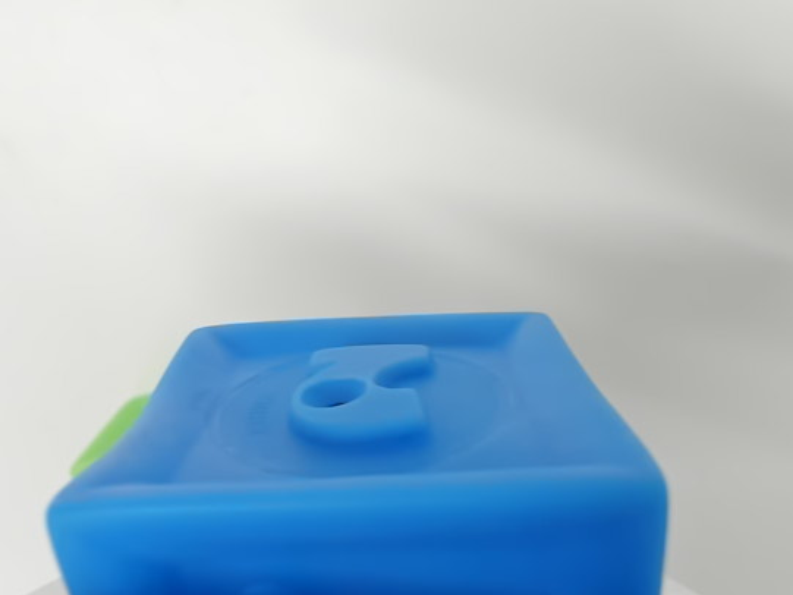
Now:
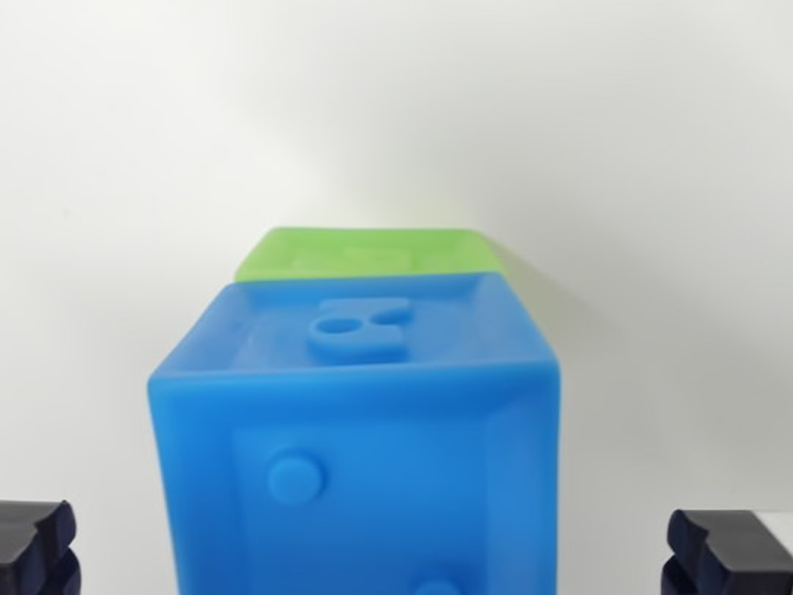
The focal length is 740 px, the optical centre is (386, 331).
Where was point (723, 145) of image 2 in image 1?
[407, 258]
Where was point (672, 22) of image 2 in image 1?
[336, 192]
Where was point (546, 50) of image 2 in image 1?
[259, 236]
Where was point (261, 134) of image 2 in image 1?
[93, 346]
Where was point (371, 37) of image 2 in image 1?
[141, 264]
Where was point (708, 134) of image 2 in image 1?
[393, 254]
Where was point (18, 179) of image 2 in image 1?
out of view
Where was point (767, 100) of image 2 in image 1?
[424, 220]
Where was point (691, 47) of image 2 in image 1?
[356, 204]
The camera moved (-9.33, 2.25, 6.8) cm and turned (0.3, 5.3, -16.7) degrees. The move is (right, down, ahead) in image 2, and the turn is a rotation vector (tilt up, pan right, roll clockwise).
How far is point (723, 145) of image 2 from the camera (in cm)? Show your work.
Same point in image 1: (407, 258)
Lens distortion: small
Corrected for the turn = (407, 258) rotated by (-0.3, -5.3, 16.7) degrees = (359, 261)
Shift in x = 359 − 723 = -364 px
Pixels from centre = 359 − 386 = -27 px
Depth = (focal length × move right − pixels from centre × move ahead) / shift = (740 × (-9.33) − (-27) × 6.8) / (-364) = (-6904.2 − (-183.6)) / (-364) = -6720.6 / (-364) = 18.5 cm
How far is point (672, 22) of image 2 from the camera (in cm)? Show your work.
Same point in image 1: (336, 192)
Lens distortion: small
Corrected for the turn = (336, 192) rotated by (-0.3, -5.3, 16.7) degrees = (310, 176)
Shift in x = 310 − 672 = -362 px
Pixels from centre = 310 − 386 = -76 px
Depth = (focal length × move right − pixels from centre × move ahead) / shift = (740 × (-9.33) − (-76) × 6.8) / (-362) = (-6904.2 − (-516.8)) / (-362) = -6387.4 / (-362) = 17.6 cm
